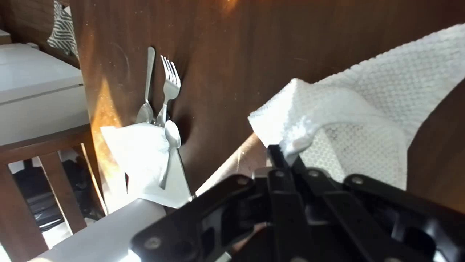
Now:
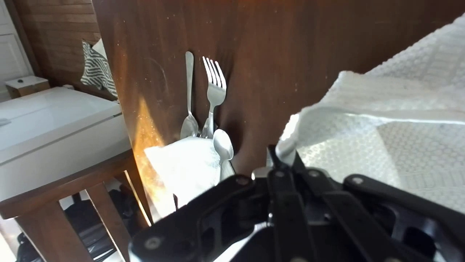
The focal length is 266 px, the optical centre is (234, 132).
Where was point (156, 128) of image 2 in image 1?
[115, 109]
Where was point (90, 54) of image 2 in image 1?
[61, 16]
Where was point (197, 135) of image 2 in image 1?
[151, 122]
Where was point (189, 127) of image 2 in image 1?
[145, 114]
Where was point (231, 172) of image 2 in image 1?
[179, 159]
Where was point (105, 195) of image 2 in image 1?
[58, 165]
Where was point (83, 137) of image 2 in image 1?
[43, 101]
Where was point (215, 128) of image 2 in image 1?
[167, 119]
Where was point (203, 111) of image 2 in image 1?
[159, 102]
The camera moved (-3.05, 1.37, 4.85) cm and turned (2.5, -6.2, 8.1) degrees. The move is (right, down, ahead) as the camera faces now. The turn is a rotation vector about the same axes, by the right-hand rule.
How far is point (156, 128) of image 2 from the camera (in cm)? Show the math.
Same point in image 1: (115, 109)
Lens distortion: small
With the camera's turn undone = (115, 109) rotated by (-2.5, 6.2, -8.1) degrees = (147, 136)
Disparity in x = 147 - 156 = -9 px, too small to triangulate
Estimated depth ≈ 43.6 cm
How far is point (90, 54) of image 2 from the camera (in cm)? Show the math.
Same point in image 1: (61, 16)
Lens distortion: small
With the camera's turn undone = (61, 16) rotated by (-2.5, 6.2, -8.1) degrees = (89, 58)
Disparity in y = 58 - 54 = 4 px, too small to triangulate
Estimated depth ≈ 210.7 cm
